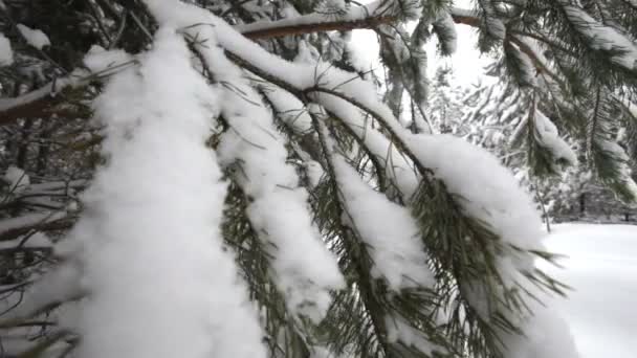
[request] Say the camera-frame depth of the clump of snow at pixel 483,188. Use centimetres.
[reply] About 61.4 centimetres
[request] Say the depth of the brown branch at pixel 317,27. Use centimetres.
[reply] About 123.6 centimetres
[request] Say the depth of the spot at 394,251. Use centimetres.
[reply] About 59.0 centimetres
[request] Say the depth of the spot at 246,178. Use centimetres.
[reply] About 55.3 centimetres
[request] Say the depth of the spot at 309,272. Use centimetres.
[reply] About 51.9 centimetres
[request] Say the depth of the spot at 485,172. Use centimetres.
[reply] About 61.7 centimetres
